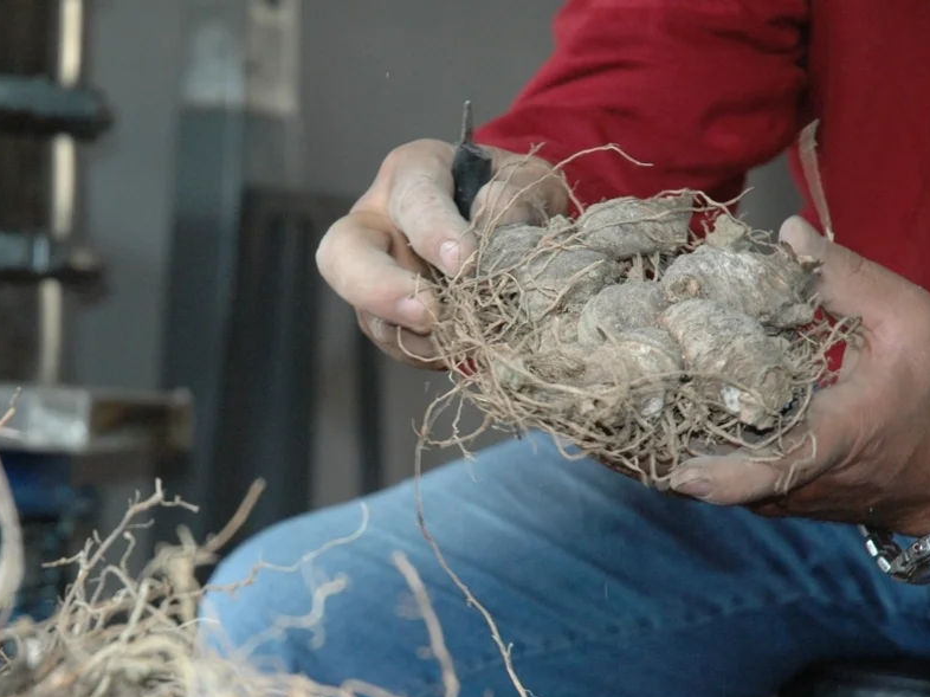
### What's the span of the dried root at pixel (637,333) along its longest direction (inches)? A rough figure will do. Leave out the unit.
8

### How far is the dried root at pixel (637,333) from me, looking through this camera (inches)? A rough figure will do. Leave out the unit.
41

